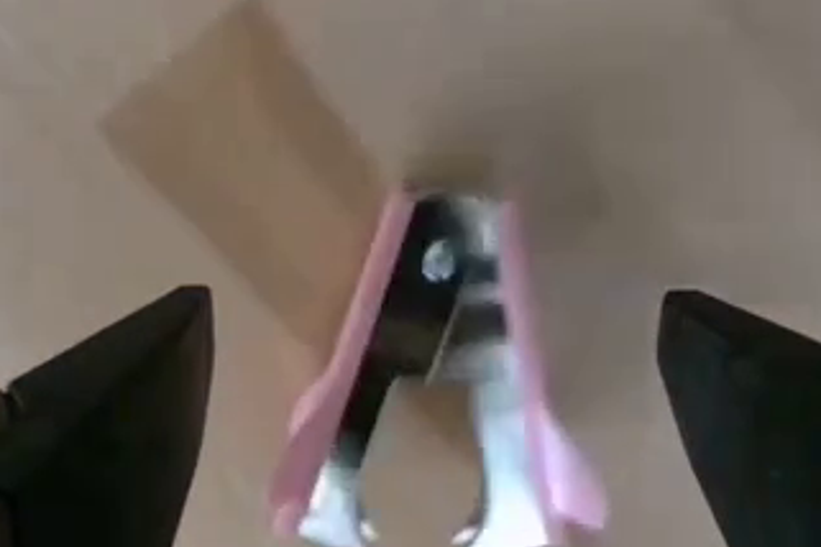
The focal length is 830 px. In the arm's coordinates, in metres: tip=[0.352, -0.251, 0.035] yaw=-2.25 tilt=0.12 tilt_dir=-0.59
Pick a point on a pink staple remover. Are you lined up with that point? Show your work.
Pink staple remover: pixel (443, 320)
Where the gripper would land: (438, 315)
Gap right in the image ~ 0.001 m
Gap up in the image ~ -0.001 m
Image right, in the arm's axes = (cos(yaw), sin(yaw)) = (cos(-2.25), sin(-2.25)) = (-0.628, -0.778)
Image up, in the arm's axes = (-sin(yaw), cos(yaw)) = (0.778, -0.628)
Move = gap right * image right + gap up * image up = 0.001 * (-0.628, -0.778) + (-0.001) * (0.778, -0.628) = (-0.001, 0.000) m
Target = tip + move = (0.352, -0.251) + (-0.001, 0.000) = (0.351, -0.251) m
Length of the move = sqrt((-0.001)**2 + 0.000**2) = 0.001 m
Lined up (within 0.02 m)? 0.001 < 0.02, so yes
